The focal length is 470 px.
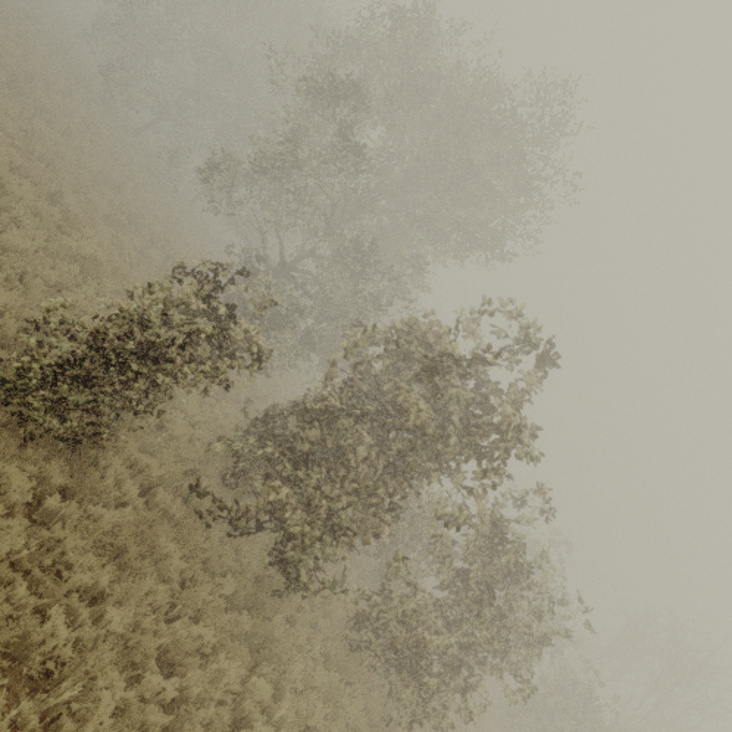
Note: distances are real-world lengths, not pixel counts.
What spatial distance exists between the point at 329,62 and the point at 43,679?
21.6m

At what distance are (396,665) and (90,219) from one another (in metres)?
15.6

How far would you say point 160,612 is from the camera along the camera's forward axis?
283 inches

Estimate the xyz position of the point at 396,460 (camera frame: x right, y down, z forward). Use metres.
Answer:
(0.57, 1.73, 8.55)

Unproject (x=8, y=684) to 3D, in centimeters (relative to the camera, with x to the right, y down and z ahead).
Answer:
(-368, 329, 500)

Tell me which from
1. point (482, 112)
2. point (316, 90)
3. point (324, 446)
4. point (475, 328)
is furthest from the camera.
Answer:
point (482, 112)

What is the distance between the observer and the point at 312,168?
16.4 metres

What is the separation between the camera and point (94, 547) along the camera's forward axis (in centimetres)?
672

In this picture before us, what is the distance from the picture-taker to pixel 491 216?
1988 centimetres

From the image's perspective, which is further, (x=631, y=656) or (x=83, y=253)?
(x=631, y=656)

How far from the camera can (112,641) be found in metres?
5.80

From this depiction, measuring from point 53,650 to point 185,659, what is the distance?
1.99m

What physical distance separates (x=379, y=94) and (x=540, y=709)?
1042 inches

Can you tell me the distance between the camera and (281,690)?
28.1 feet

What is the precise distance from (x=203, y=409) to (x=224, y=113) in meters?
27.7

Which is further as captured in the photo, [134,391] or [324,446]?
[324,446]

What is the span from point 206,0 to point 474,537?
34.7m

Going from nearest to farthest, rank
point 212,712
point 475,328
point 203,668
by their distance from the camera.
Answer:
point 212,712 < point 203,668 < point 475,328

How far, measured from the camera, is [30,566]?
588 centimetres

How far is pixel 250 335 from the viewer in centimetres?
870

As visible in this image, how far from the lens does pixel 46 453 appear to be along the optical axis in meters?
7.03

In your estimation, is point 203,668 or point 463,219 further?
point 463,219

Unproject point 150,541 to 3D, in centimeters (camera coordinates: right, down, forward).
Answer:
(-336, 276, 751)
